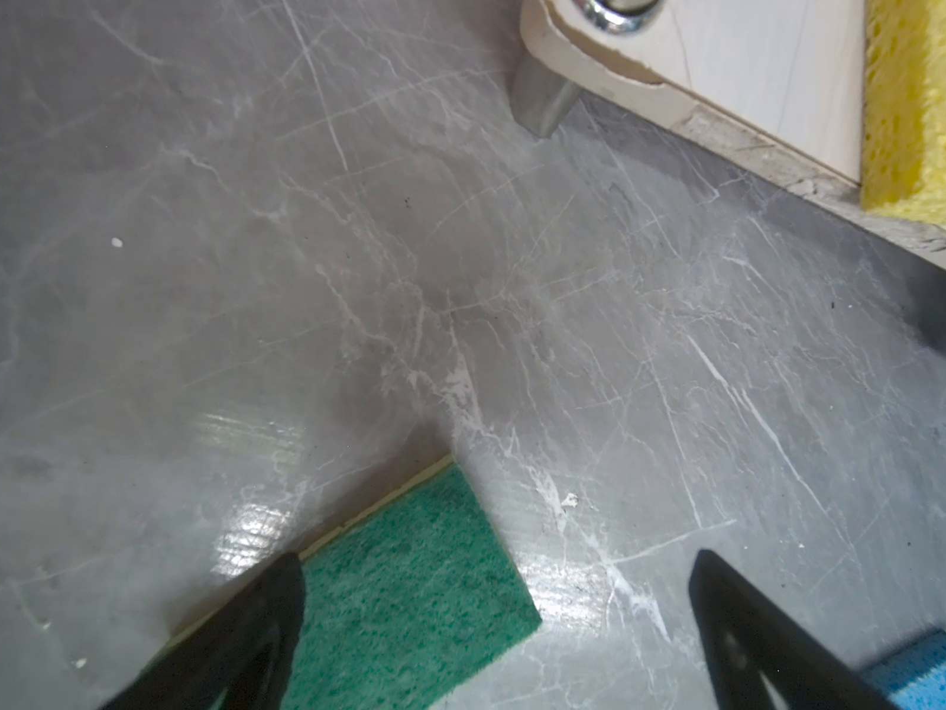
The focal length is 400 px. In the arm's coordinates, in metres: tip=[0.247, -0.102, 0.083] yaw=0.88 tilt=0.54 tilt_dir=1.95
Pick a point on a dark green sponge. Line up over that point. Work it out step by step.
Dark green sponge: at (420, 602)
Where the gripper would land: (462, 499)
Offset right in the picture ≈ -0.015 m
Offset up in the picture ≈ -0.033 m
Picture right, in the arm's axes = (cos(yaw), sin(yaw)) = (cos(0.88), sin(0.88)) = (0.637, 0.771)
Picture up, in the arm's axes = (-sin(yaw), cos(yaw)) = (-0.771, 0.637)
Move = offset right × picture right + offset up × picture up = -0.015 × (0.637, 0.771) + (-0.033) × (-0.771, 0.637) = (0.016, -0.033) m
Target = tip + move = (0.247, -0.102) + (0.016, -0.033) = (0.263, -0.135) m
Length of the move = √(0.016² + (-0.033)²) = 0.037 m
Lined up already (within 0.02 m)? 0.037 ≥ 0.02, so no
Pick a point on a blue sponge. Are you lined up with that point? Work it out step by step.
Blue sponge: at (928, 676)
Where the gripper would land: (462, 499)
Offset right in the picture ≈ 0.255 m
Offset up in the picture ≈ -0.116 m
Picture right, in the arm's axes = (cos(yaw), sin(yaw)) = (cos(0.88), sin(0.88)) = (0.637, 0.771)
Picture up, in the arm's axes = (-sin(yaw), cos(yaw)) = (-0.771, 0.637)
Move = offset right × picture right + offset up × picture up = 0.255 × (0.637, 0.771) + (-0.116) × (-0.771, 0.637) = (0.252, 0.123) m
Target = tip + move = (0.247, -0.102) + (0.252, 0.123) = (0.499, 0.021) m
Length of the move = √(0.252² + 0.123²) = 0.280 m
Lined up (within 0.02 m)? 0.280 ≥ 0.02, so no
